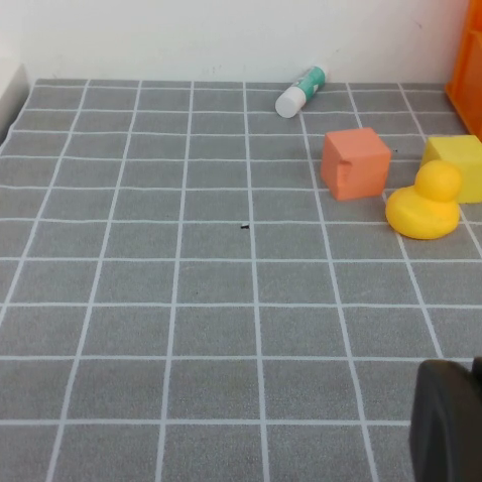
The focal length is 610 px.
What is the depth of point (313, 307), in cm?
37.7
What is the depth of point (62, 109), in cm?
57.9
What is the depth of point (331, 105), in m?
0.587
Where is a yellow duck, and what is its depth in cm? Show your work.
Pixel: (422, 211)
Opposite edges: (421, 238), (425, 164)
Apparent span = √((425 − 421)² + (238 − 164)²) = 74 px
Physical span ≈ 5.3 cm
Depth = focal length × physical span / apparent span = 610 × 5.3 / 74 = 43.7 cm
